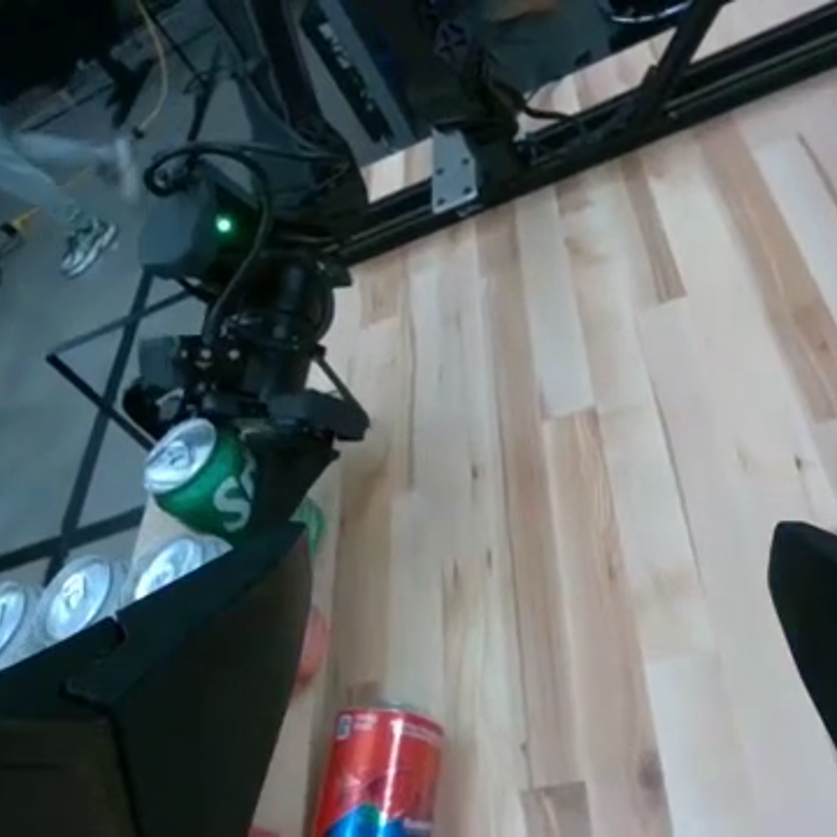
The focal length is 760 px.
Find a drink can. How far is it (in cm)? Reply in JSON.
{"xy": [80, 601], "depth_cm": 43.5}
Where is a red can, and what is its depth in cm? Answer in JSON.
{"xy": [389, 740], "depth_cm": 41.8}
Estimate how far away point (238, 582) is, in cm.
8.4
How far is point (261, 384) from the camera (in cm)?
47.2
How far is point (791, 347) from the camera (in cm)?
52.7
